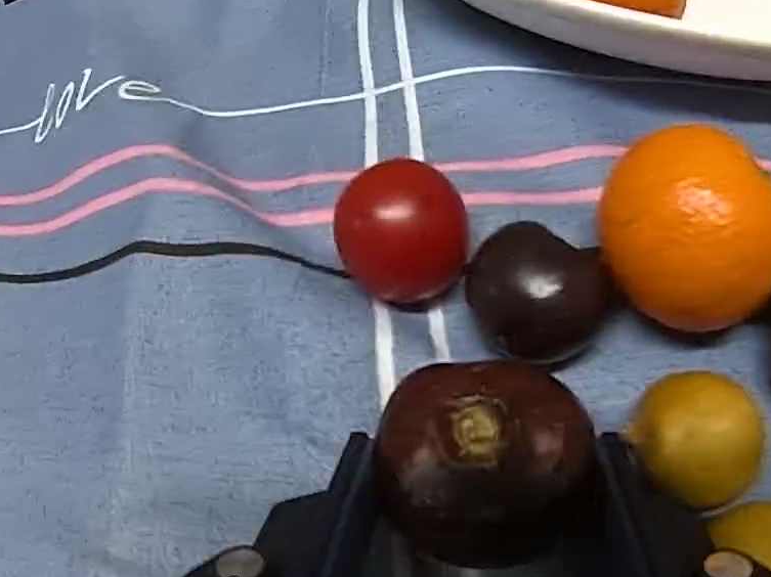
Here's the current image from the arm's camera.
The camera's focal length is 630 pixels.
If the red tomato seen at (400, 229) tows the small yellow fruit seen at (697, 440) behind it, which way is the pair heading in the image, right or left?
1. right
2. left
2
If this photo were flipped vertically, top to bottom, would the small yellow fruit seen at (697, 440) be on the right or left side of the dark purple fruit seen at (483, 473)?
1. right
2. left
1
